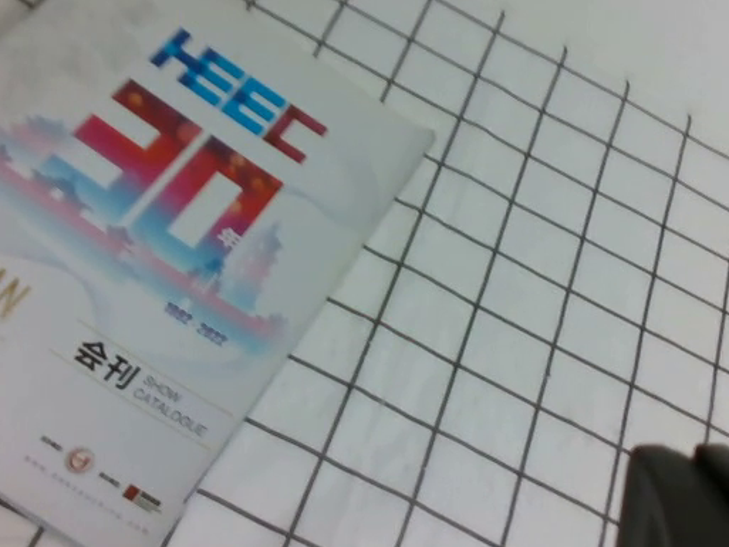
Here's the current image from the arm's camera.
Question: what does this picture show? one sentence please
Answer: a show catalogue with a colorful cover lying on a white surface with a dark grid, with a bit of a black gripper in the corner.

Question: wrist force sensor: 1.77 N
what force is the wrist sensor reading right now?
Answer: 1.77 N

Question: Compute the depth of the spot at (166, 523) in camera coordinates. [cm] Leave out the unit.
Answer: 35.6

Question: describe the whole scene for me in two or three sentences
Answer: a white show catalogue with a big colorful number 30 on its cover lies at an angle on the left. under and beside it is a white surface crossed by a grid of dark lines. part of a dark gripper pokes in at the bottom right corner.

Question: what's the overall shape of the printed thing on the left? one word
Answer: rectangular

